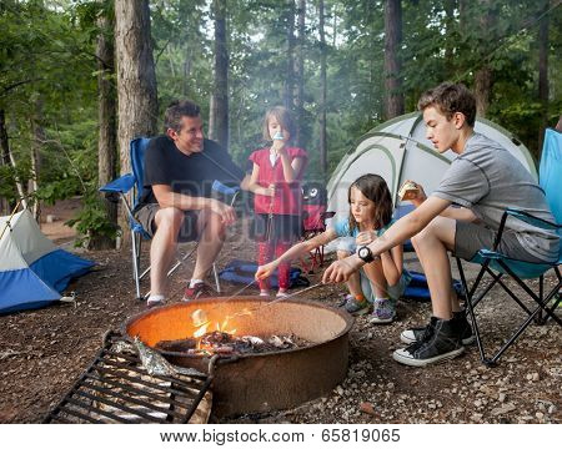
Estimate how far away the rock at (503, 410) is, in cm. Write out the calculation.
Edge pixels: (491, 414), (514, 405)
Physical size ≈ 8.8 cm
Apparent size = √((514 − 491)² + (414 − 405)²) = 25 px
Focal length ≈ 520 px
Distance from the camera = focal length × physical size ÷ apparent size = 520 × 8.8 ÷ 25 = 183.0 cm
